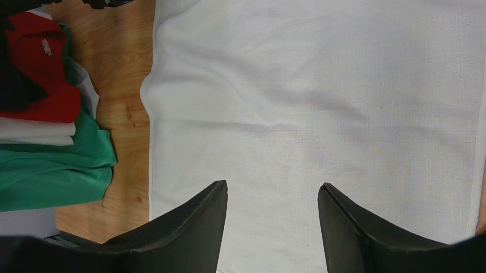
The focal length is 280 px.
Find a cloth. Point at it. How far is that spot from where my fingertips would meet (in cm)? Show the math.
Where the fingertips would meet: pixel (271, 186), depth ≈ 14.9 cm
Cloth: pixel (307, 93), depth ≈ 34.8 cm
Ahead = object depth - fingertip depth = 34.8 - 14.9 = 19.9 cm
Right of the fingertips ≈ 4.5 cm
Down from the fingertips ≈ -9.3 cm
Distance = sqrt(ahead^2 + right^2 + down^2) = sqrt(19.9^2 + 4.5^2 + (-9.3)^2) = 22.4 cm
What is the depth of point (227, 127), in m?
0.414
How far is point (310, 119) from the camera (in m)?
0.348
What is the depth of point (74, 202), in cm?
54.2
